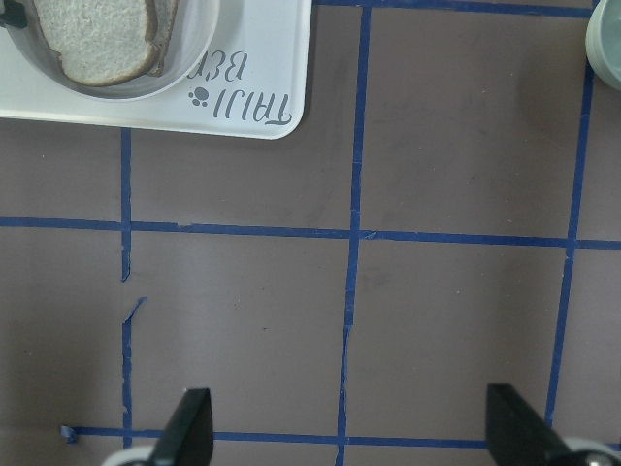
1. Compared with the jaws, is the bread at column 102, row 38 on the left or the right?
Left.
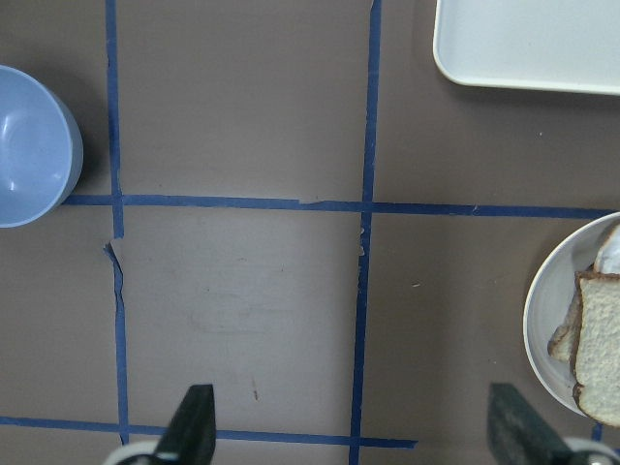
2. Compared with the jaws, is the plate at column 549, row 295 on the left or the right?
Right.
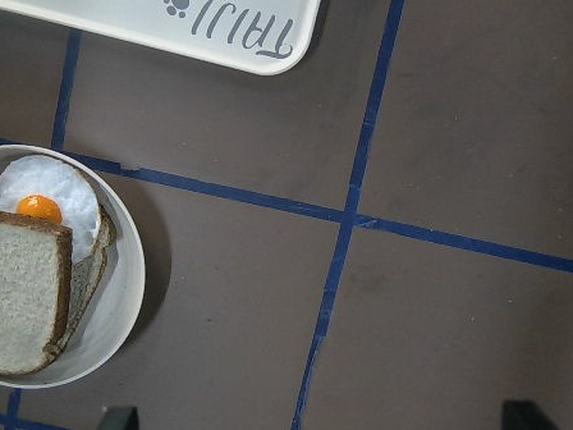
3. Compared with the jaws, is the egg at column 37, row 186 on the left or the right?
Left.
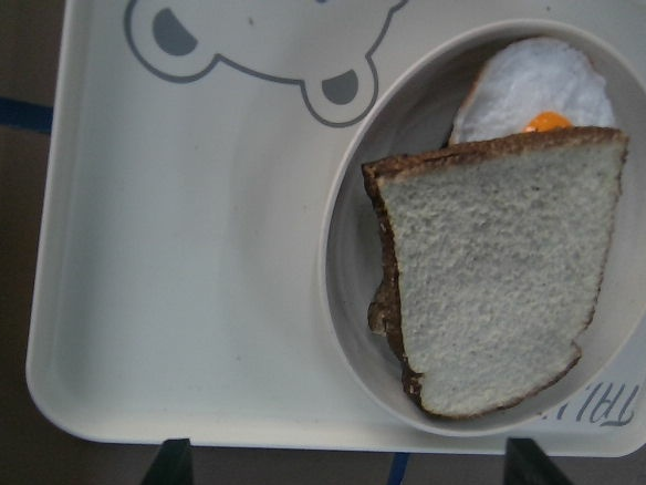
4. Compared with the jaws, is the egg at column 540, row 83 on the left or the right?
Right.
